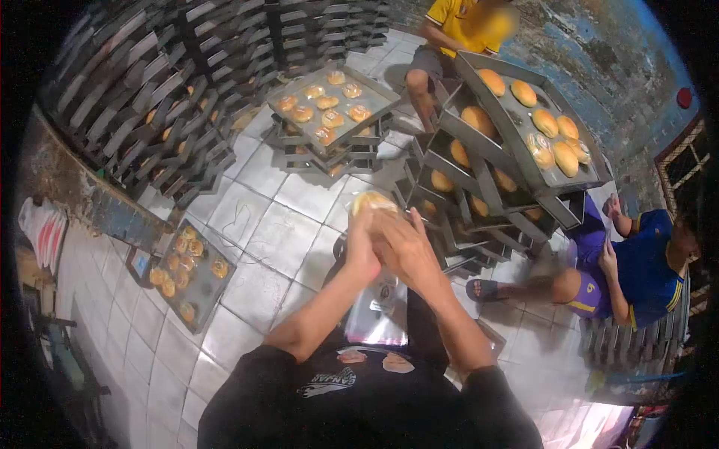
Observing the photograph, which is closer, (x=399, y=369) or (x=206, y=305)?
(x=399, y=369)

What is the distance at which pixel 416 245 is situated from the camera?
36.6 centimetres

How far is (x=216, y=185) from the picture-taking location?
3.565 feet

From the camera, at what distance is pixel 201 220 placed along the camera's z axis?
1014 millimetres

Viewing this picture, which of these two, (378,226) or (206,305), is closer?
(378,226)

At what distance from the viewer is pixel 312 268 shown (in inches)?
40.14

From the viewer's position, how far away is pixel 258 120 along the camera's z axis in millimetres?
1283

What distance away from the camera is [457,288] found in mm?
1042

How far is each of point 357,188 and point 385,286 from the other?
0.725m

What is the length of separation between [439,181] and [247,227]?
3.014 feet

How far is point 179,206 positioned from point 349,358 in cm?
127.8

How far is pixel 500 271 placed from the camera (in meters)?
1.024

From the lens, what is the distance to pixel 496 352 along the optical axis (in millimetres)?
781

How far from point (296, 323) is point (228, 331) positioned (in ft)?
2.656

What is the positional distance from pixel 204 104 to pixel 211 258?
761 millimetres

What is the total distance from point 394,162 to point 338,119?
453 mm

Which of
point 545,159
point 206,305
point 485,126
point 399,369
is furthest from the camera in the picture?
point 206,305

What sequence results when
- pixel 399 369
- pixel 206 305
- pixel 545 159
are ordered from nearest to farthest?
pixel 399 369 < pixel 545 159 < pixel 206 305

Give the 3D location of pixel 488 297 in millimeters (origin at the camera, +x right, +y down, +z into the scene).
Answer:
(623, 389, 1014)

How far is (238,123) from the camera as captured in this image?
1220 millimetres

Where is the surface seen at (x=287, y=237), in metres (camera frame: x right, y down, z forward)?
(-0.377, 0.079, 1.051)

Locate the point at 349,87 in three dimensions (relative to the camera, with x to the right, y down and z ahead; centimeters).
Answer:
(-8.1, -63.9, 96.8)
